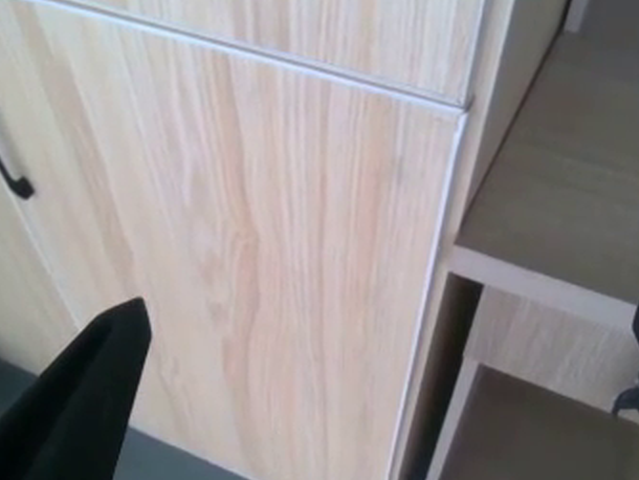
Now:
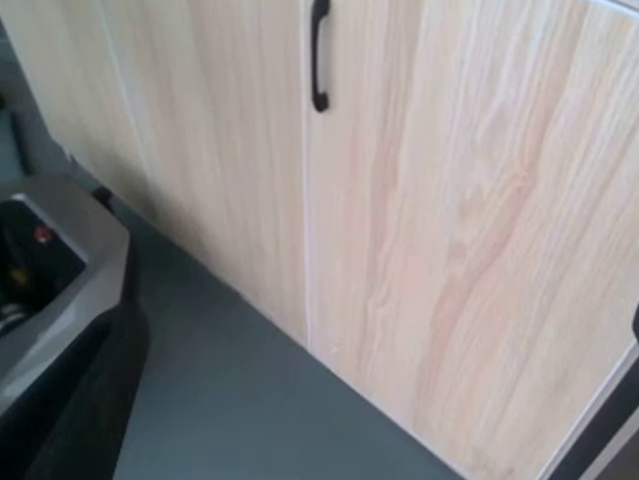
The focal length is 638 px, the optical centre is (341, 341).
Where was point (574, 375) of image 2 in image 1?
[372, 408]
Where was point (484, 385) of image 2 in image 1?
[299, 429]
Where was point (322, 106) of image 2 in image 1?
[25, 191]
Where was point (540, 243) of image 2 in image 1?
[288, 294]
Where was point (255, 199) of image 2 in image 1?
[11, 289]
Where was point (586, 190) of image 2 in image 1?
[306, 238]
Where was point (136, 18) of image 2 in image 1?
out of view
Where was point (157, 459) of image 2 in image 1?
out of view
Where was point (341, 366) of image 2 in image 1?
[167, 432]
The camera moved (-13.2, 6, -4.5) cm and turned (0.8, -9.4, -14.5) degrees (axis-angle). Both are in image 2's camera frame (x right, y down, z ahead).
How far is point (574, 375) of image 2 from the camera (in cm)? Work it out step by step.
Same point in image 1: (372, 408)
Lens distortion: small
Corrected for the turn = (372, 408) rotated by (-0.8, 9.4, 14.5) degrees = (458, 437)
Parallax in x = 458 − 574 = -116 px
Pixels from centre = 458 − 341 = 117 px
Depth = (focal length × move right − pixels from centre × move ahead) / parallax = (638 × (-13.2) − 117 × (-4.5)) / (-116) = (-8421.6 − (-526.5)) / (-116) = -7895.1 / (-116) = 68.1 cm
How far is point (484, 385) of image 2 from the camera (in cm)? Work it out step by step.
Same point in image 1: (299, 429)
Lens distortion: small
Corrected for the turn = (299, 429) rotated by (-0.8, 9.4, 14.5) degrees = (381, 438)
Parallax in x = 381 − 484 = -103 px
Pixels from centre = 381 − 341 = 40 px
Depth = (focal length × move right − pixels from centre × move ahead) / parallax = (638 × (-13.2) − 40 × (-4.5)) / (-103) = (-8421.6 − (-180)) / (-103) = -8241.6 / (-103) = 80.0 cm
